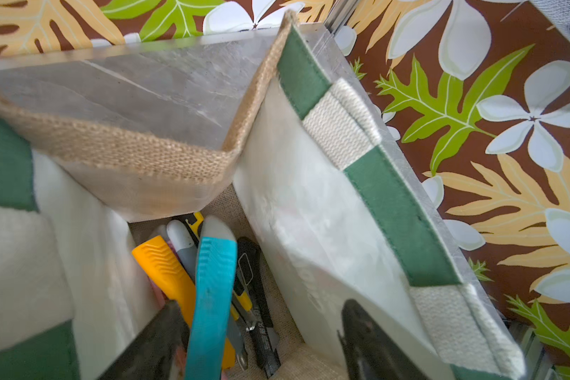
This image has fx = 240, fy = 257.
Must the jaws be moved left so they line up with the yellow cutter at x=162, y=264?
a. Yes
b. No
a
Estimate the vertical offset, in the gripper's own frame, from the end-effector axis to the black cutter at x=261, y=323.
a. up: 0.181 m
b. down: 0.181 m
b
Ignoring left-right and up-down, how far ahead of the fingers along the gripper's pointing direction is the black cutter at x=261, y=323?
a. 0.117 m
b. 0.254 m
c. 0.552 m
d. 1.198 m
a
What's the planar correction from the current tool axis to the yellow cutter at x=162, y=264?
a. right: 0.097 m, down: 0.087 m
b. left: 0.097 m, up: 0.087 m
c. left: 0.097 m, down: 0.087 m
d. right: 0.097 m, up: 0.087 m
c
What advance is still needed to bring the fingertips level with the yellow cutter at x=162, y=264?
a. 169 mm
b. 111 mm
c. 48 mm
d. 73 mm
b
